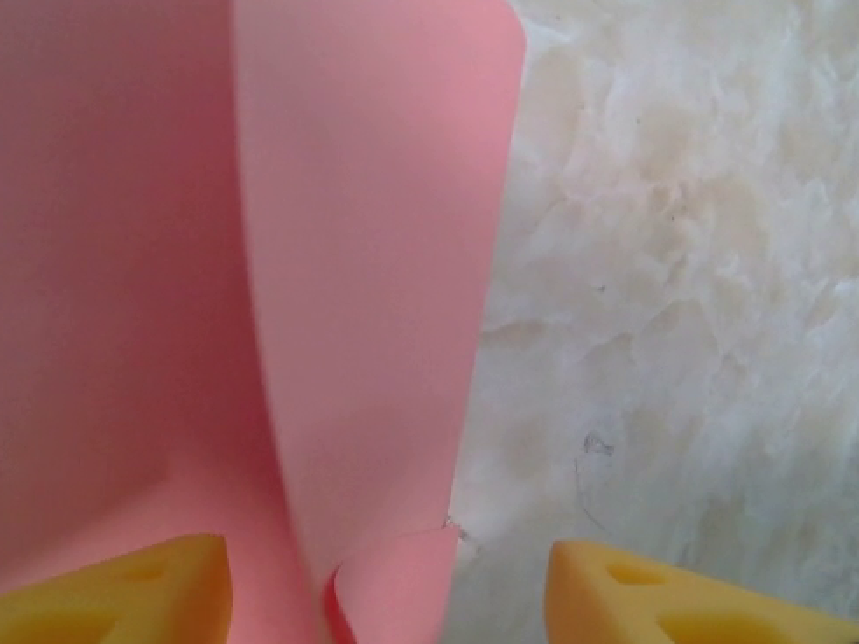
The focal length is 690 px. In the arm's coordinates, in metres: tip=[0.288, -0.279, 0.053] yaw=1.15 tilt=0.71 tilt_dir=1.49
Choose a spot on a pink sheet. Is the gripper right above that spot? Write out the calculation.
Pink sheet: at (109, 410)
Going straight down, the gripper lands at: (251, 470)
Offset right in the picture ≈ -0.024 m
Offset up in the picture ≈ 0.017 m
Picture right, in the arm's axes = (cos(yaw), sin(yaw)) = (cos(1.15), sin(1.15)) = (0.408, 0.913)
Picture up, in the arm's axes = (-sin(yaw), cos(yaw)) = (-0.913, 0.408)
Move = offset right × picture right + offset up × picture up = -0.024 × (0.408, 0.913) + 0.017 × (-0.913, 0.408) = (-0.025, -0.015) m
New position = tip + move = (0.288, -0.279) + (-0.025, -0.015) = (0.263, -0.294) m
Distance to move = √((-0.025)² + (-0.015)²) = 0.029 m
Lined up (within 0.02 m)? 0.029 ≥ 0.02, so no
